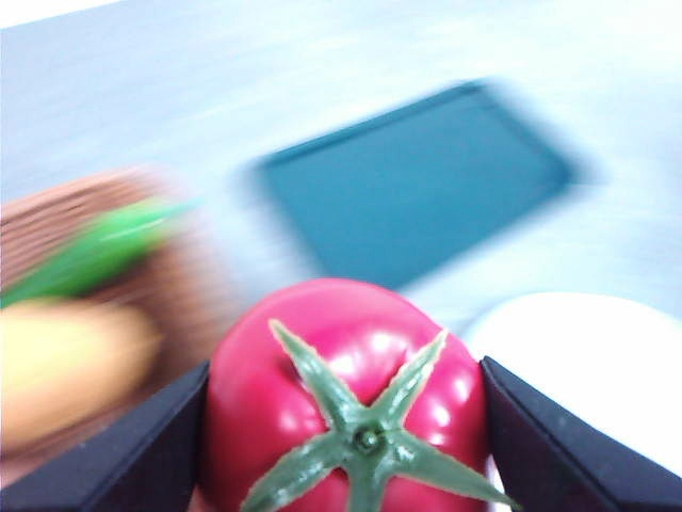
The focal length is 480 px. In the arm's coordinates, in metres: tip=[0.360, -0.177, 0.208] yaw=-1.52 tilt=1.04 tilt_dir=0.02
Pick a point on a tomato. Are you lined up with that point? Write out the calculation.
Tomato: at (346, 400)
Where the gripper would land if lowered straight down: (352, 372)
Offset right in the picture ~ -0.002 m
Offset up in the picture ~ -0.016 m
Picture right, in the arm's axes = (cos(yaw), sin(yaw)) = (cos(-1.52), sin(-1.52)) = (0.051, -0.999)
Picture up, in the arm's axes = (-sin(yaw), cos(yaw)) = (0.999, 0.051)
Move = offset right * picture right + offset up * picture up = -0.002 * (0.051, -0.999) + (-0.016) * (0.999, 0.051) = (-0.016, 0.001) m
Target = tip + move = (0.360, -0.177) + (-0.016, 0.001) = (0.344, -0.176) m
Length of the move = sqrt((-0.016)**2 + 0.001**2) = 0.016 m
Lined up (within 0.02 m)? 0.016 < 0.02, so yes
